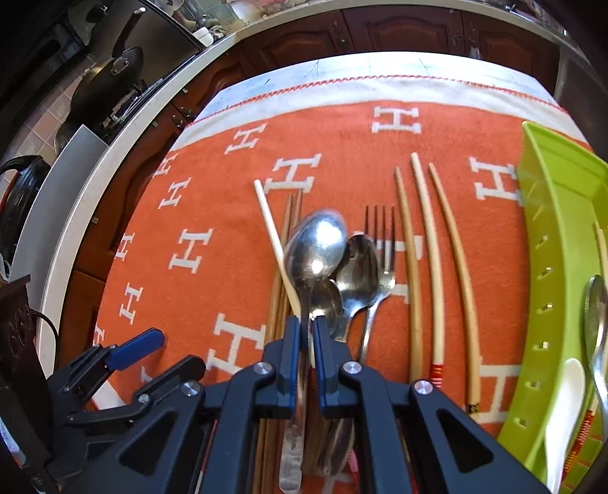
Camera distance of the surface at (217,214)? 20.8 centimetres.
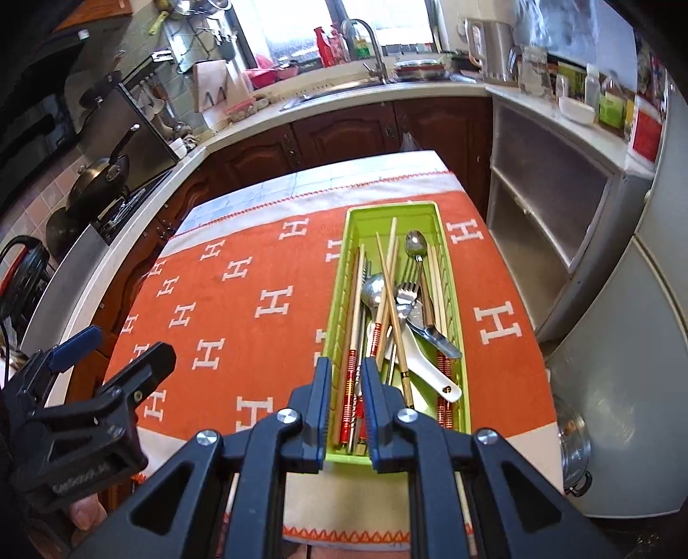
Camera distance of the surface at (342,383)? 23.4 centimetres.
